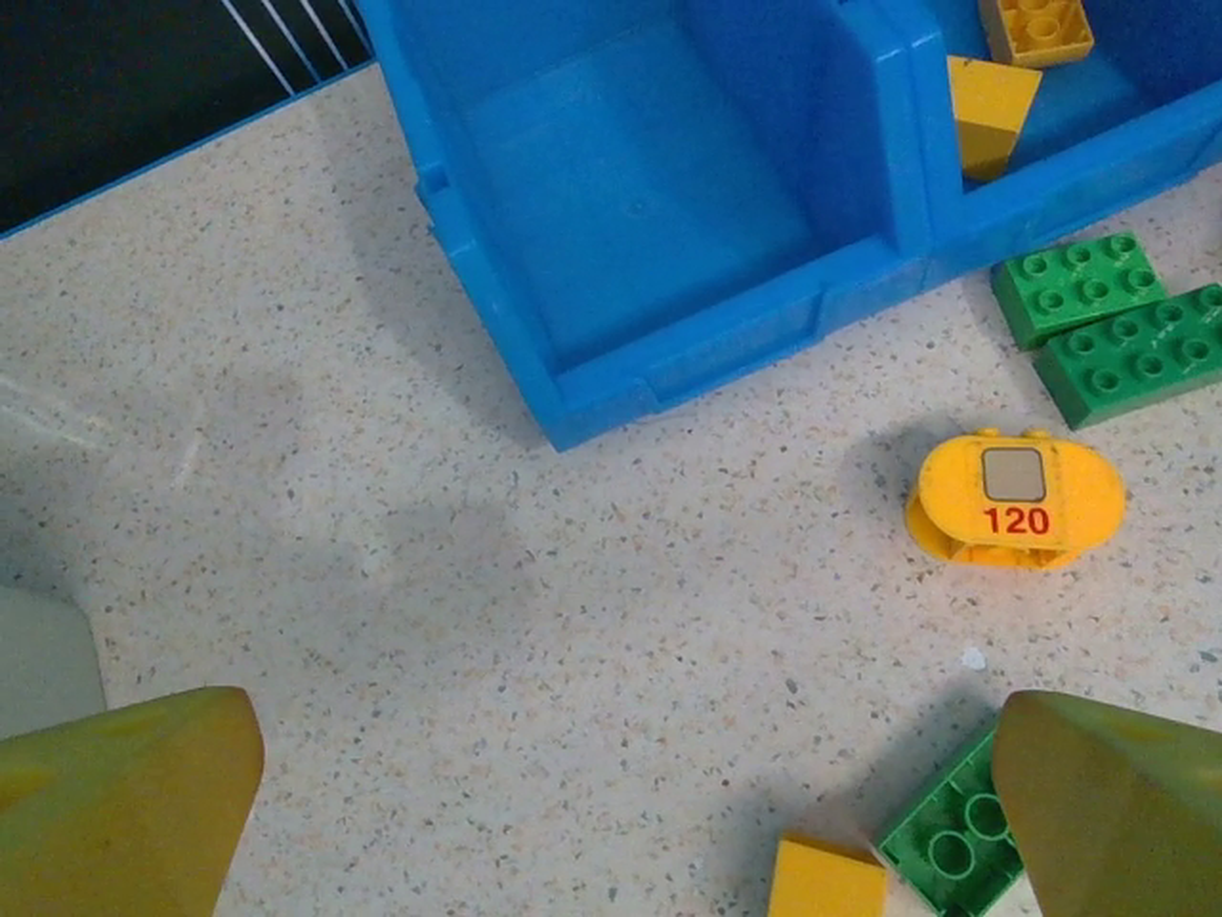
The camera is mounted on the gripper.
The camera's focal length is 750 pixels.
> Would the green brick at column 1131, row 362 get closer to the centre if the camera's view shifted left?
No.
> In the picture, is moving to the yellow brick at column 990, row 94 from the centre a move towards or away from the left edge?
Away from.
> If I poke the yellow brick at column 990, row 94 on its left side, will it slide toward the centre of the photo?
No.
